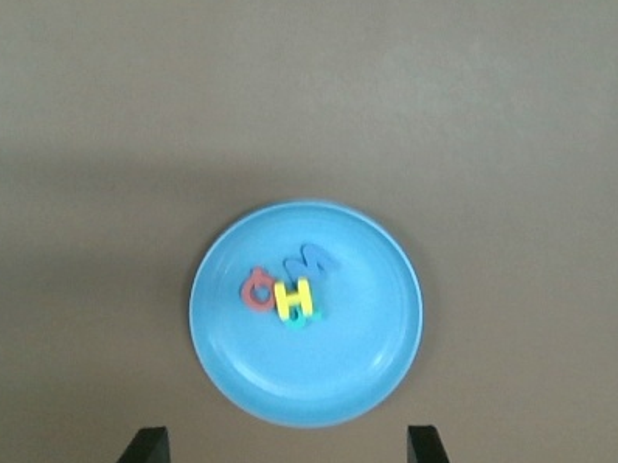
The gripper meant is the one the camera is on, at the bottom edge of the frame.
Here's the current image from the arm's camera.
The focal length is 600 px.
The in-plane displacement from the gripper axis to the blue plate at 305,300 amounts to 5 mm to the left and 41 mm down.
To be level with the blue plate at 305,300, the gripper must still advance 344 mm.
